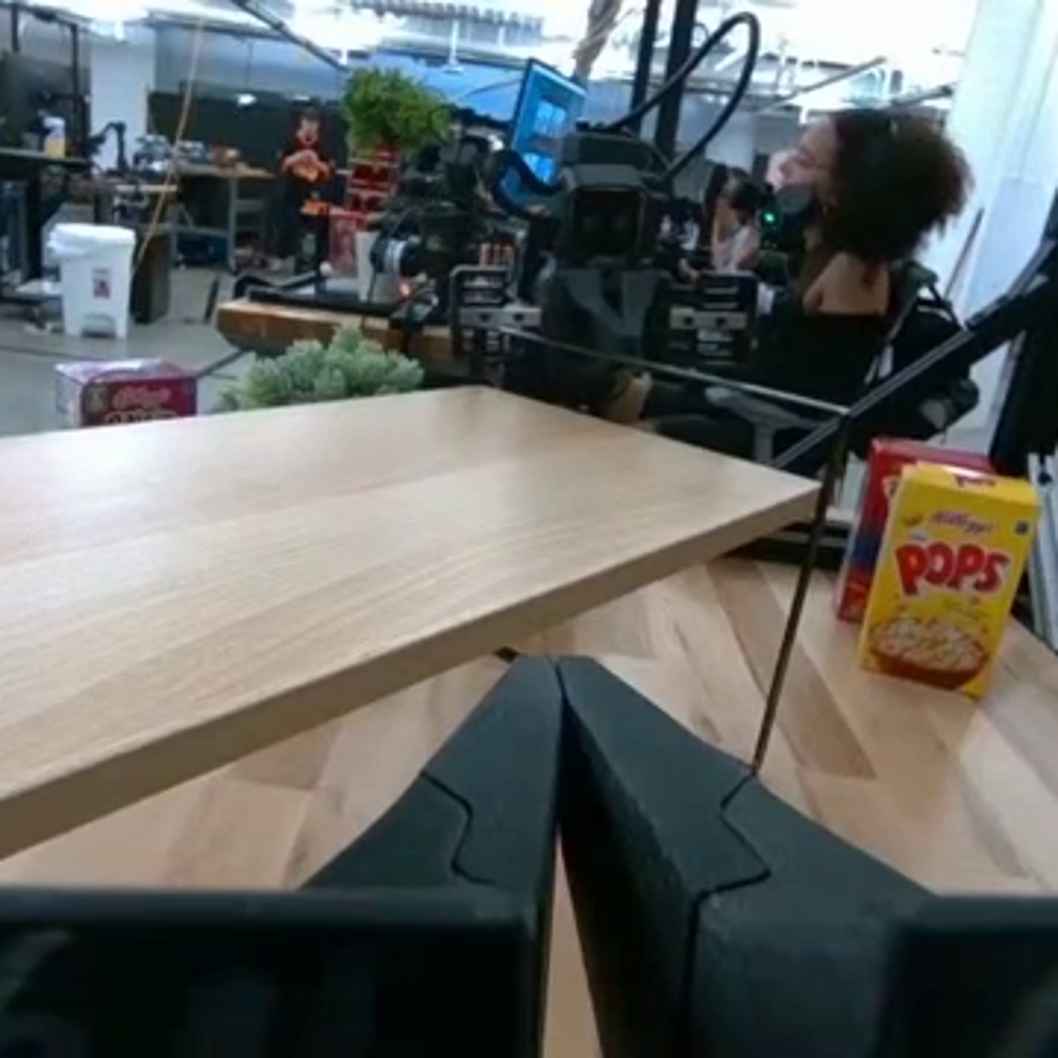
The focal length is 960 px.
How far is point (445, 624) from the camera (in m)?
0.250
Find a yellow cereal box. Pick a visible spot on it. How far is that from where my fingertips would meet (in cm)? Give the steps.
Where the fingertips would meet: at (564, 703), depth: about 11.0 cm
Yellow cereal box: at (956, 542), depth: about 55.5 cm
Ahead = object depth - fingertip depth = 55.5 - 11.0 = 44.5 cm
Right of the fingertips: about 27.1 cm
Down from the fingertips: about -1.6 cm
Total distance = sqrt(ahead^2 + right^2 + down^2) = sqrt(44.5^2 + 27.1^2 + (-1.6)^2) = 52.1 cm
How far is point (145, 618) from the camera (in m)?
0.234
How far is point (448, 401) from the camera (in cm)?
48.9
